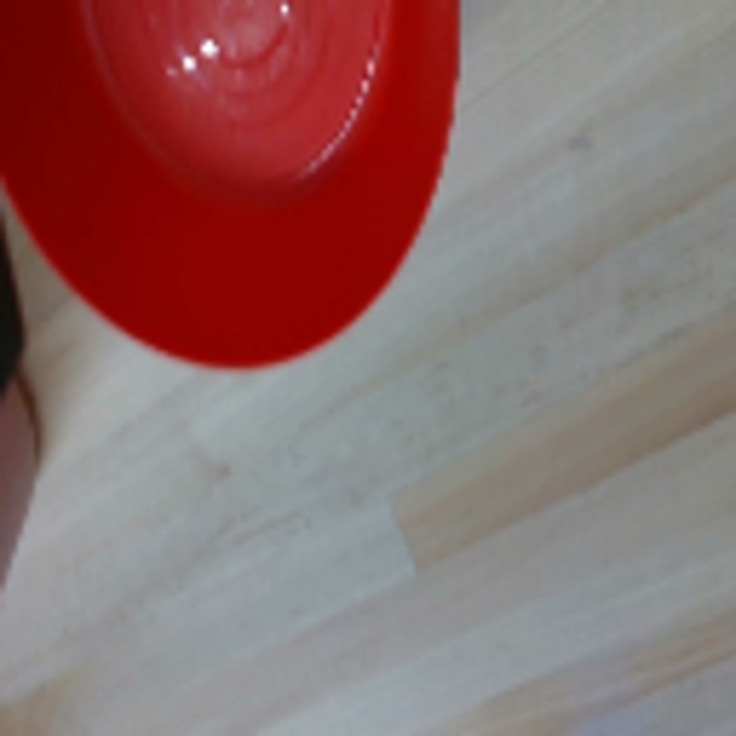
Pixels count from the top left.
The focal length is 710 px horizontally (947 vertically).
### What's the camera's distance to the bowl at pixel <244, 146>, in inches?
8.6

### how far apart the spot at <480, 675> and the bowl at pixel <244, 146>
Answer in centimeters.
20.8

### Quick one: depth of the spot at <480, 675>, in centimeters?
32.4

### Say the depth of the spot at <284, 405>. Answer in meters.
0.260

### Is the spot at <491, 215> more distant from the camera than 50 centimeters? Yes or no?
No

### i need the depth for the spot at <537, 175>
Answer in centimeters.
22.6

